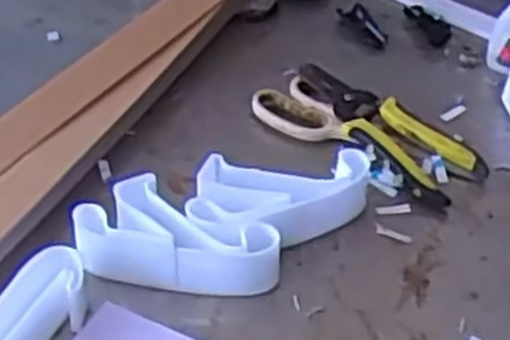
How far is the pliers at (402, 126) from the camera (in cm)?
73.2
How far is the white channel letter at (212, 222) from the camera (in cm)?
63.5
